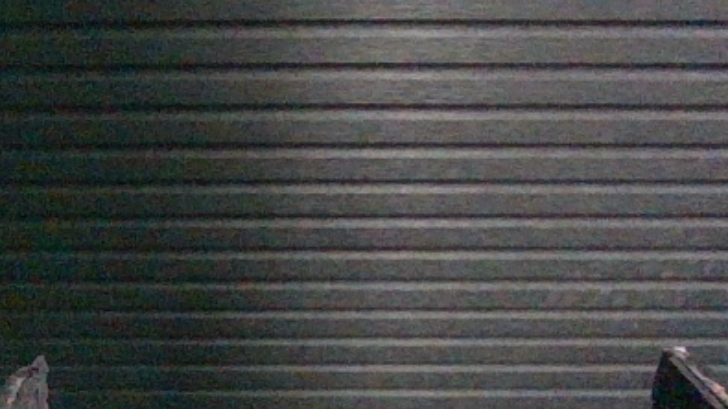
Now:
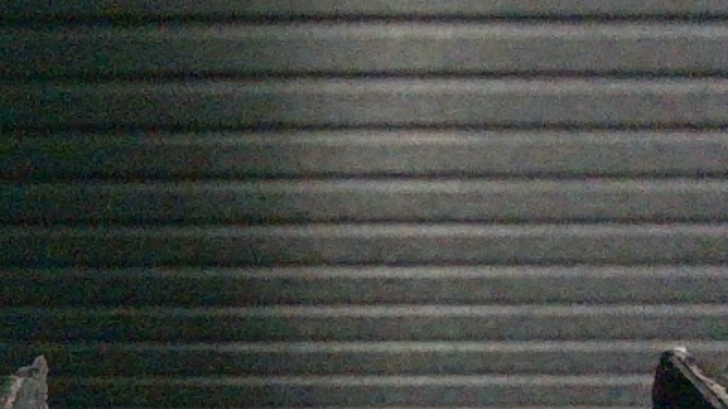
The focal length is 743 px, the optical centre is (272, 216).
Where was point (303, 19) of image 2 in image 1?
out of view
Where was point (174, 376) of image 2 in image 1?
[201, 240]
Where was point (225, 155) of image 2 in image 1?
[246, 39]
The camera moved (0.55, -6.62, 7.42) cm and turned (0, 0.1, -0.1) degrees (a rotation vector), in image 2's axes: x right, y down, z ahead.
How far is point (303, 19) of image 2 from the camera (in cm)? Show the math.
In image 1: out of view, so can't triangulate
Estimated depth ~ 27.8 cm
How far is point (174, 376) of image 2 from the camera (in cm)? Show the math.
In image 1: (201, 240)
Lens distortion: small
With the camera's turn undone = (201, 240) rotated by (0, -0.1, 0.1) degrees = (200, 240)
Shift in y = 240 - 376 = -136 px
Pixels from centre = 240 - 216 = 24 px
Depth = (focal length * move down - pixels from centre * move ahead) / shift = (743 * (-6.62) - 24 * 7.42) / (-136) = (-4918.66 - 178.08) / (-136) = -5096.74 / (-136) = 37.5 cm
